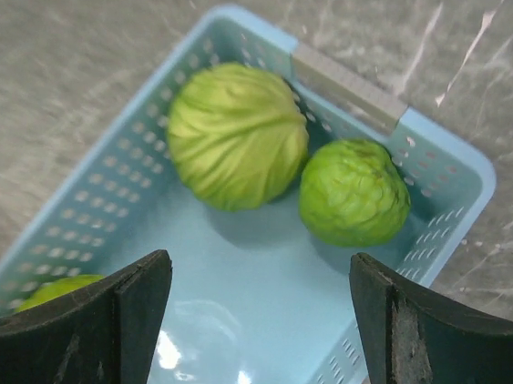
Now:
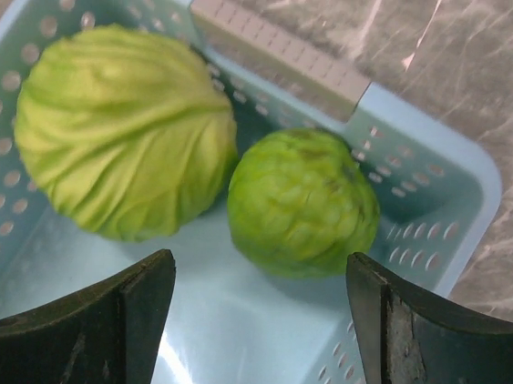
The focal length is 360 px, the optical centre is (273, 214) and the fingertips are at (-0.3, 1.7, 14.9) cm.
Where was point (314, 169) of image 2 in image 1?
[365, 163]
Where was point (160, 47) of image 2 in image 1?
[265, 78]
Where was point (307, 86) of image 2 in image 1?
[364, 109]
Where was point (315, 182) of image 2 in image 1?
[366, 171]
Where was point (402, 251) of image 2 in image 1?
[426, 235]
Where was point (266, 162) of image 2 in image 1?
[332, 156]
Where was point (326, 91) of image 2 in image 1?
[377, 110]
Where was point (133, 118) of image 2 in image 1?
[248, 120]
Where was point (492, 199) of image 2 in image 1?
[488, 188]
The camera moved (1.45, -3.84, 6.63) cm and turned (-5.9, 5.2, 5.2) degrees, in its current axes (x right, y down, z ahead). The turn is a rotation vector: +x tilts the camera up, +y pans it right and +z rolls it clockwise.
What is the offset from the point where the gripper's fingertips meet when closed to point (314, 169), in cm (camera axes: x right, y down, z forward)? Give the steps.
In image 1: (365, 163)
Lens distortion: small
Corrected for the turn = (365, 163) rotated by (5.9, -5.2, -5.2) degrees = (326, 119)
Parallax in y = 119 - 169 = -50 px
Pixels from centre = 119 - 214 = -95 px
Depth = (focal length · move down - pixels from centre · move ahead) / parallax = (360 · (-3.84) - (-95) · 6.63) / (-50) = (-1382.4 - (-629.85)) / (-50) = -752.55 / (-50) = 15.1 cm
Right of the camera = (x - centre x) · depth / focal length = (314 - 273) · 15.1 / 360 = 1.7 cm
Down from the camera = (y - centre y) · depth / focal length = (169 - 214) · 15.1 / 360 = -1.9 cm
From the fingertips = (right, down, depth) - fingertips = (1.7, -1.9, 15.1) - (-0.3, 1.7, 14.9) = (2.0, -3.6, 0.2) cm
Between the fingers? no
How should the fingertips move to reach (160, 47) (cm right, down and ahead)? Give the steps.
In image 1: (265, 78)
Lens distortion: small
Corrected for the turn = (265, 78) rotated by (5.9, -5.2, -5.2) degrees = (216, 35)
Parallax in x = 216 - 160 = 56 px
Pixels from centre = 216 - 273 = -57 px
Depth = (focal length · move right - pixels from centre · move ahead) / parallax = (360 · 1.45 - (-57) · 6.63) / 56 = (522 - (-377.91)) / 56 = 899.91 / 56 = 16.1 cm
Right of the camera = (x - centre x) · depth / focal length = (160 - 273) · 16.1 / 360 = -5.1 cm
Down from the camera = (y - centre y) · depth / focal length = (47 - 214) · 16.1 / 360 = -7.5 cm
From the fingertips = (right, down, depth) - fingertips = (-5.1, -7.5, 16.1) - (-0.3, 1.7, 14.9) = (-4.8, -9.2, 1.2) cm
Between the fingers? no
